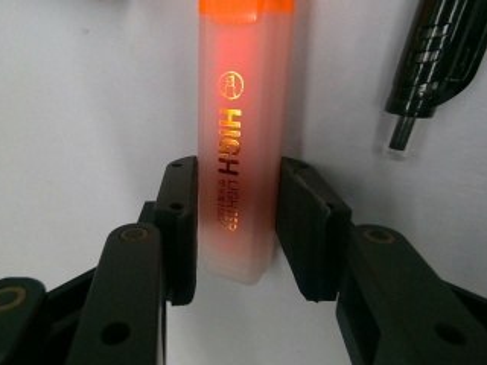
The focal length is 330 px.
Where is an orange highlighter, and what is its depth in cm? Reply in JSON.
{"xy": [244, 26], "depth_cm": 7.3}
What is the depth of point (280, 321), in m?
0.123
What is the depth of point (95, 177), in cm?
13.4
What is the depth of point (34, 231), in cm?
16.1
